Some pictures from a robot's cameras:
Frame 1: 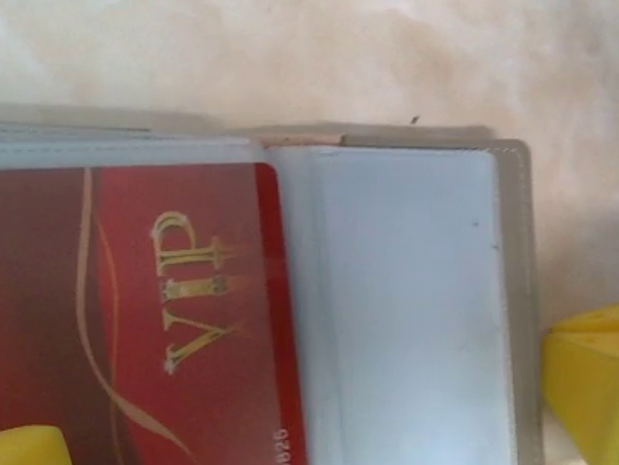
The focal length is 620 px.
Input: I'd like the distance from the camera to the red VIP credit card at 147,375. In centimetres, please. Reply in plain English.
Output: It's about 11.5cm away.
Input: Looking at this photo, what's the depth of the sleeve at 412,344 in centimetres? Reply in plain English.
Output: Roughly 14.5cm from the viewpoint.
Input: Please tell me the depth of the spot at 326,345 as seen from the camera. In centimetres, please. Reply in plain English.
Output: Approximately 13.4cm.
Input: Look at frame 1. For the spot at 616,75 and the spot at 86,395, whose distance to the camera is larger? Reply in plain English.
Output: It's the spot at 616,75.
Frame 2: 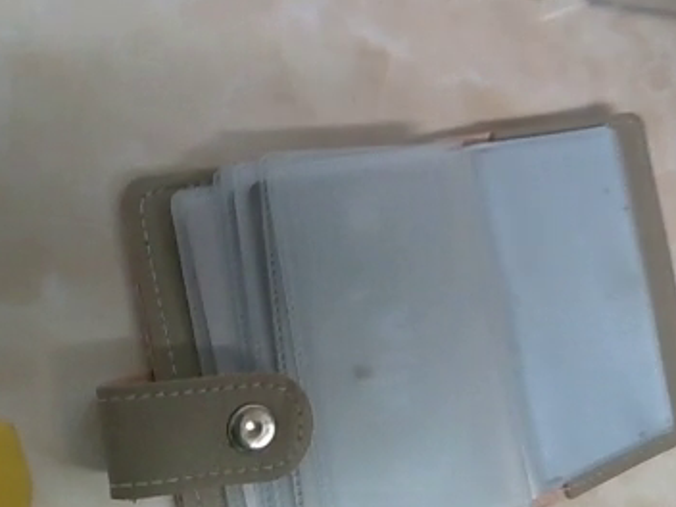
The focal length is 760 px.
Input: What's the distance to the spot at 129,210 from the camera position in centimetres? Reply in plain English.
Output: It's roughly 16.9cm from the lens.
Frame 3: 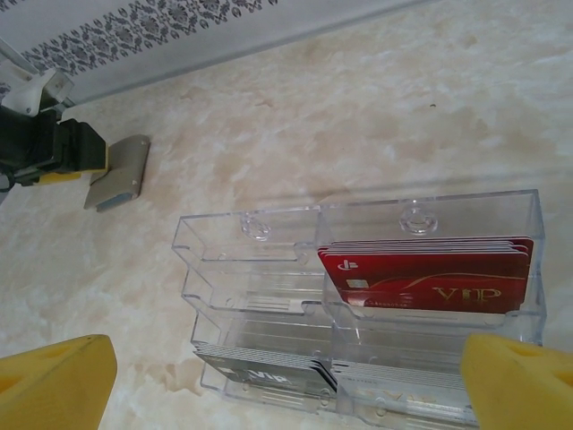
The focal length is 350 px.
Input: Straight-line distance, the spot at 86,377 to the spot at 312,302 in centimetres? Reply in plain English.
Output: My estimate is 19.8cm.
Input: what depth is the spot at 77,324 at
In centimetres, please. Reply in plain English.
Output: Around 37.0cm.
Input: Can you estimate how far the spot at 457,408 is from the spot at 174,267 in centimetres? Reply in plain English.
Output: 27.0cm or so.
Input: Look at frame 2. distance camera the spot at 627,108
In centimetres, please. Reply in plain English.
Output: Maybe 24.3cm.
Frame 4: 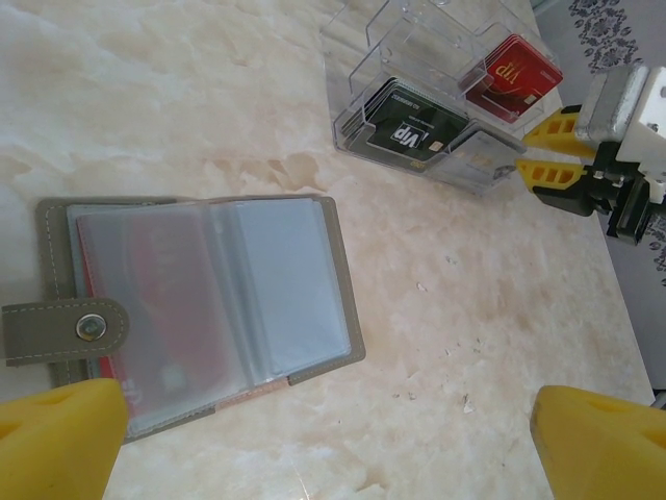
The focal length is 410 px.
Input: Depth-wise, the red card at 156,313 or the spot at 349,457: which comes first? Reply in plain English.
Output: Should be the red card at 156,313.
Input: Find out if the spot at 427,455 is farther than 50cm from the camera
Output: No.
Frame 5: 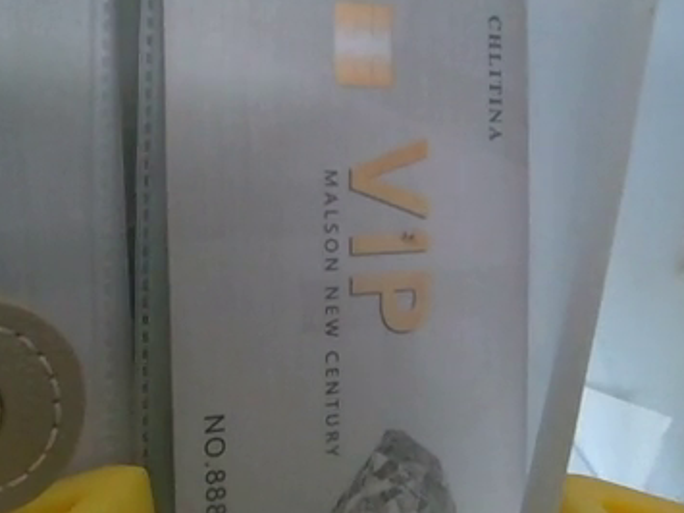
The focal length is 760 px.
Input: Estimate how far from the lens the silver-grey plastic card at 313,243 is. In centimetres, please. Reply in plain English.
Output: Its depth is about 9.5cm.
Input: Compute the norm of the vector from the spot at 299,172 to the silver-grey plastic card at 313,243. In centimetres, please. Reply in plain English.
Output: I get 0.9cm.
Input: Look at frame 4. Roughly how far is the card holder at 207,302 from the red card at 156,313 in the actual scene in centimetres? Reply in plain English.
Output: They're about 2.4cm apart.
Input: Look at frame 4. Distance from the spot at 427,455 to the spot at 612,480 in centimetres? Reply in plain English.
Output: Close to 22.1cm.
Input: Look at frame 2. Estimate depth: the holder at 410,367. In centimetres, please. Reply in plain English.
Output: Close to 18.5cm.
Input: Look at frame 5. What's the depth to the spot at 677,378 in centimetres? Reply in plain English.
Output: Close to 13.8cm.
